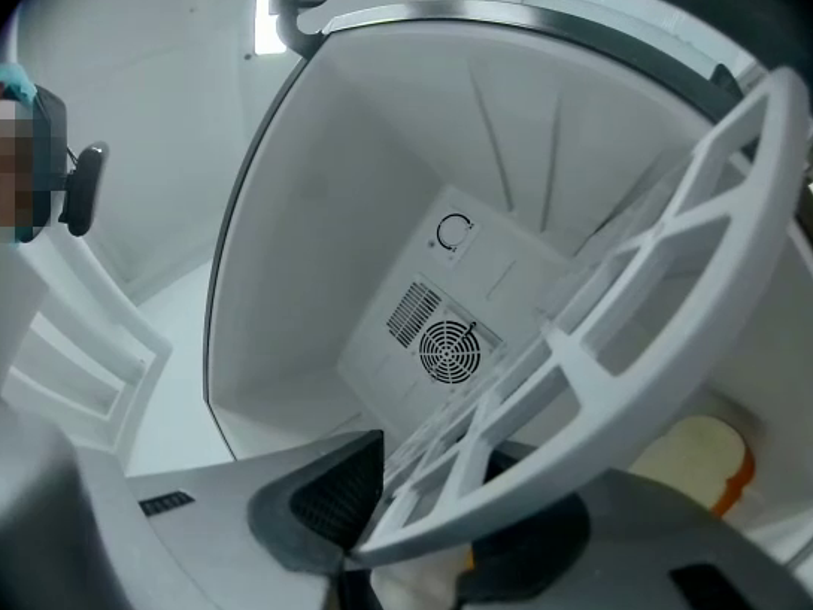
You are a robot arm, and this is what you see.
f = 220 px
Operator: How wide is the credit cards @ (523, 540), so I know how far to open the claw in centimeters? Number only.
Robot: No credit cards in this image.
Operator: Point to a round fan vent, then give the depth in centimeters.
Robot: (449, 349), 27.1cm
